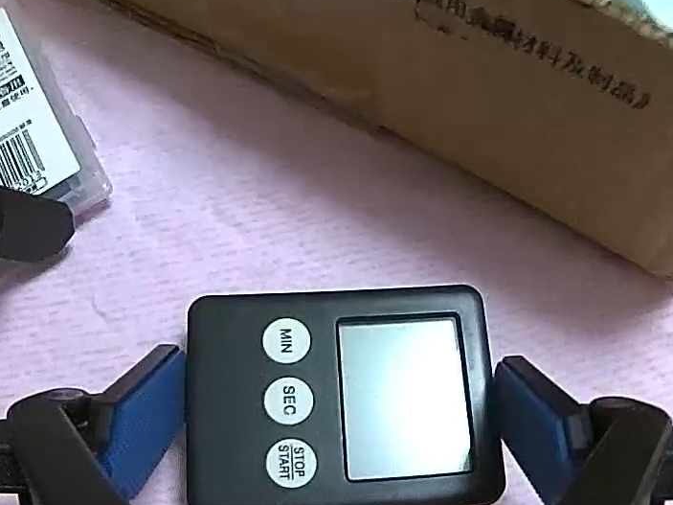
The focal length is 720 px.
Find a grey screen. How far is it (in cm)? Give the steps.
Location: (354, 398)
Edges: (340, 401), (471, 392)
Span in the image = sqrt((471 - 340)**2 + (401 - 392)**2) = 131 px
True span ~ 2.7 cm
Distance from the camera = focal length * true span / span in the image = 720 * 2.7 / 131 = 14.8 cm
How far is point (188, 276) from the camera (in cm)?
18.1
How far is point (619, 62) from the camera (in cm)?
12.7
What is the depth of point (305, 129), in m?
0.202
